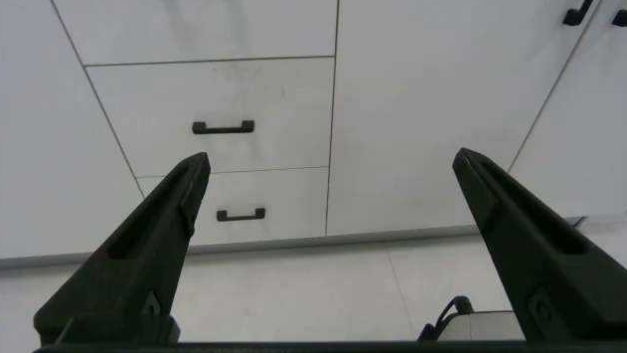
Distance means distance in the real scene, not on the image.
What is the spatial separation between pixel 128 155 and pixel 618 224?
1.241 m

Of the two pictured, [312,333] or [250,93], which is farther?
[312,333]

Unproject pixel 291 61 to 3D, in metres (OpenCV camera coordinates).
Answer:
(-0.034, -0.176, 0.503)

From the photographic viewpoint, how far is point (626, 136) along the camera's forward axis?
67.5 centimetres

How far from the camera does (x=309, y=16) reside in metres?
0.465

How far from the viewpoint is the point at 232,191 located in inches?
25.79

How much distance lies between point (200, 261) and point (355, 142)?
1.666ft

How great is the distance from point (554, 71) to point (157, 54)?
2.124 ft

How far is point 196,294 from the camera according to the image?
0.764 metres

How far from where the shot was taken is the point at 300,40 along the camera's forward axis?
1.589 ft

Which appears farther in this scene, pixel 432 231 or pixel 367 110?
pixel 432 231

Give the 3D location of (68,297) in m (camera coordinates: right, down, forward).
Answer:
(-0.054, 0.027, 0.070)

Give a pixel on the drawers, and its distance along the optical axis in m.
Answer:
(272, 102), 0.543 m

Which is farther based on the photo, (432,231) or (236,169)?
(432,231)

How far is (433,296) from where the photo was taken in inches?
30.69

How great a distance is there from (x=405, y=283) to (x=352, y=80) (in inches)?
20.71

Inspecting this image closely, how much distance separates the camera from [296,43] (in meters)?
0.487

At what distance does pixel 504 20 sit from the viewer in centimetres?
49.7
